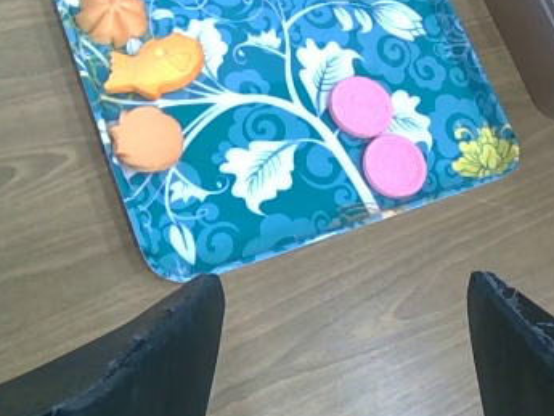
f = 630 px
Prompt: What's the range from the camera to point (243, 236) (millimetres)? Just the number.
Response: 374

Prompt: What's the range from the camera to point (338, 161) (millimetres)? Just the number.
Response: 403

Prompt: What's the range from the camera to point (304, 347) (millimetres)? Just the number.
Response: 365

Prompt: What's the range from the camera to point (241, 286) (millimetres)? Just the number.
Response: 369

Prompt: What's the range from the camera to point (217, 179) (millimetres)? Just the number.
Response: 382

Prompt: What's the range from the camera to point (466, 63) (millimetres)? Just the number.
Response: 446

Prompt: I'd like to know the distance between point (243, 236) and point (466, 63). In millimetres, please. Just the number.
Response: 212

